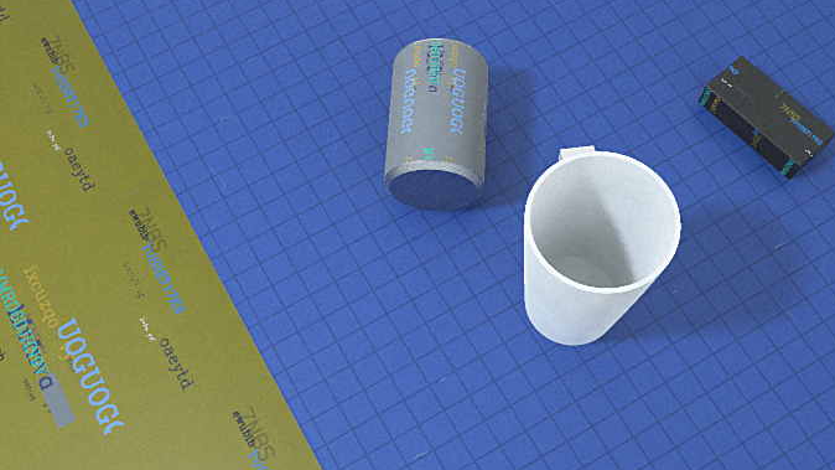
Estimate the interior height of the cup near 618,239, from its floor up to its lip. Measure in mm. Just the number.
133
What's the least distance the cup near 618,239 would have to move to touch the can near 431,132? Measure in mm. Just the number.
62
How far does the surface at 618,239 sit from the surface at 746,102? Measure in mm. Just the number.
177
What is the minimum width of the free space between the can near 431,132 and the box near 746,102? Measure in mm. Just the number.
173
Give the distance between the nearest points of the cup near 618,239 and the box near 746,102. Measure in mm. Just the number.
160
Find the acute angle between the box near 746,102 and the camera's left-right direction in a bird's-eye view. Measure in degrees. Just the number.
48
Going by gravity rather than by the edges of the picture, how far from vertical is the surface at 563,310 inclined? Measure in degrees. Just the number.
5
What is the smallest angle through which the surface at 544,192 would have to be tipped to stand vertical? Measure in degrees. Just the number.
4
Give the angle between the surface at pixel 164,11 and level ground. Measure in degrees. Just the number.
0
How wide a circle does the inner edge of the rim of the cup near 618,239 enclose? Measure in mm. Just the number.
87
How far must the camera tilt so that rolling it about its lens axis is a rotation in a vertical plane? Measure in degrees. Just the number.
66
